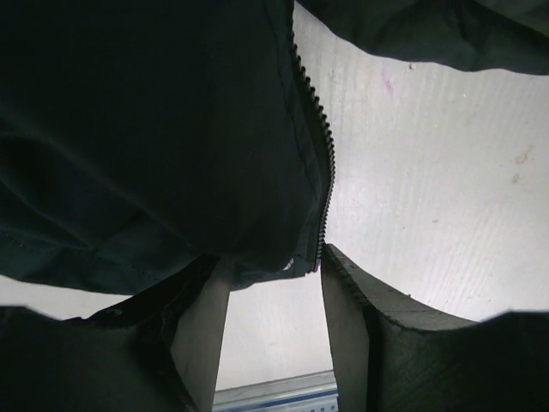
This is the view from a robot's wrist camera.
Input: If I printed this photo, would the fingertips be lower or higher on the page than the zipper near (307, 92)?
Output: lower
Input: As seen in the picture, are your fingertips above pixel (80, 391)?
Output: yes
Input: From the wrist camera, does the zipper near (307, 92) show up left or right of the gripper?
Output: right
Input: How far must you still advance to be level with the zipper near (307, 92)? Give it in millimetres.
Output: 25
